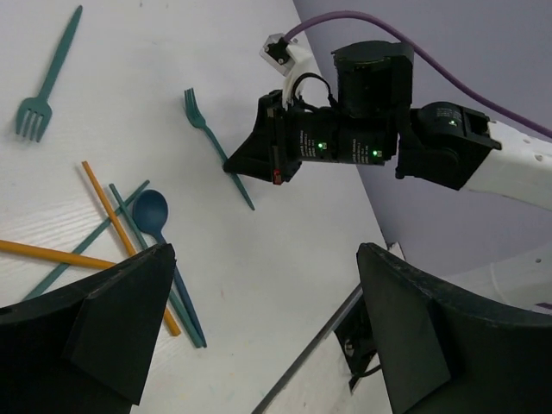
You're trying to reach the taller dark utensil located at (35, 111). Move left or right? I'd say left.
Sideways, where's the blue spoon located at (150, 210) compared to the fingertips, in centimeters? About 12.2 cm left, I think.
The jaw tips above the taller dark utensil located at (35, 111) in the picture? No.
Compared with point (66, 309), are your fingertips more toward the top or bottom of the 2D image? The fingertips are nearer the top of the 2D image than point (66, 309).
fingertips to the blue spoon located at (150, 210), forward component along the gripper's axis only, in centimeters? Roughly 13.3 cm.
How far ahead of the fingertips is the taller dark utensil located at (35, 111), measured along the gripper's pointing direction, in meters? 0.166 m in the pointing direction.
